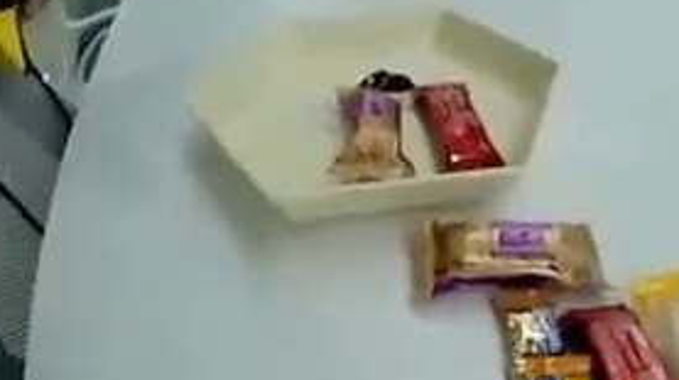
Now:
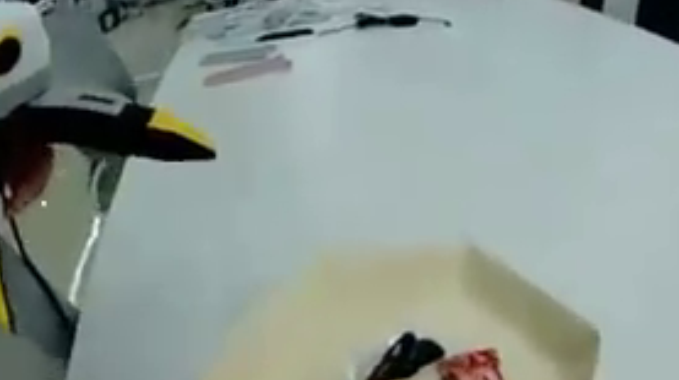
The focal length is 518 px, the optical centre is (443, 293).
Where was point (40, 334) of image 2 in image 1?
[40, 131]
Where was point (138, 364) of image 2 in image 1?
[134, 128]
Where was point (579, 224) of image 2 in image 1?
[546, 17]
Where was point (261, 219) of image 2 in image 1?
[249, 21]
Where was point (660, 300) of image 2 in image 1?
[622, 69]
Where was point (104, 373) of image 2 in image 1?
[101, 142]
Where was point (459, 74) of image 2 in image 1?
out of view
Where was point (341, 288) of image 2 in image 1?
[323, 48]
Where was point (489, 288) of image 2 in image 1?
[457, 43]
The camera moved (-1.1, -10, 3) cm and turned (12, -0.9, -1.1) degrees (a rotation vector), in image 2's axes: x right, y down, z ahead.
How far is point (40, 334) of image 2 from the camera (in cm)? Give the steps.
In image 1: (40, 131)
Lens distortion: too large to triangulate
Depth by eye ≈ 30.0 cm
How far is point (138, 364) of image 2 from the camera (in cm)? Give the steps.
In image 1: (134, 128)
Lens distortion: too large to triangulate
Depth by eye ≈ 29.4 cm
